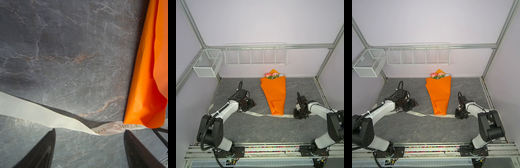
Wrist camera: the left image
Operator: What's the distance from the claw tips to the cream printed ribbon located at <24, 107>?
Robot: About 3.8 in straight-line.
